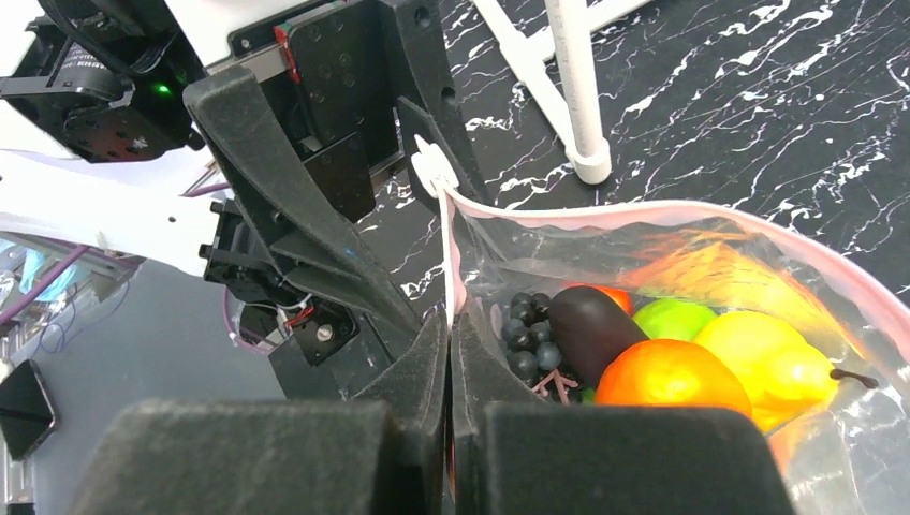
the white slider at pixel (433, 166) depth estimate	20.2 centimeters
